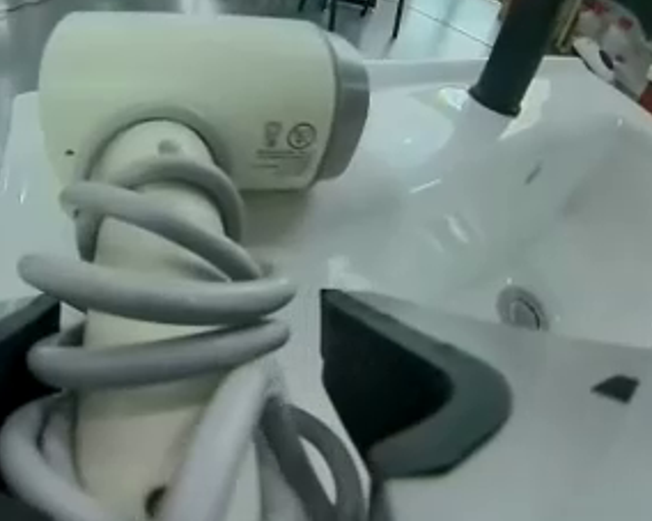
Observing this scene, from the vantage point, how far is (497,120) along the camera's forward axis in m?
0.267

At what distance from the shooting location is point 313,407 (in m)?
0.125

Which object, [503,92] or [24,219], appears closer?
[24,219]

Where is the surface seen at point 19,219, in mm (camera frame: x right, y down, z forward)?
(-118, -7, 103)

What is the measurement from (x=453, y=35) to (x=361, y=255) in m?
2.546

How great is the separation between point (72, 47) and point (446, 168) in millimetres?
207

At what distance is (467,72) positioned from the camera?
0.292 meters

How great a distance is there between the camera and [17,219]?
0.103m

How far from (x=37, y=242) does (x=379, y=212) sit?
155 millimetres

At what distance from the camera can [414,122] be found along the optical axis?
228mm

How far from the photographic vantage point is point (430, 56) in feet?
5.565

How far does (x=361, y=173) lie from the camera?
0.190 metres

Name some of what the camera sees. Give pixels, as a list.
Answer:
- handle (132, 253)

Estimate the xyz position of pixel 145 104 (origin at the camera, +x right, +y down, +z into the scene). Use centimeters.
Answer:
(-5.7, -4.9, 9.3)

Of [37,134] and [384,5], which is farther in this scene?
[384,5]

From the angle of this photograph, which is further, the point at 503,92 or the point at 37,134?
the point at 503,92

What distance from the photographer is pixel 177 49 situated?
9.3 centimetres

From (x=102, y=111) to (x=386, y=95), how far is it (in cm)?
20.5
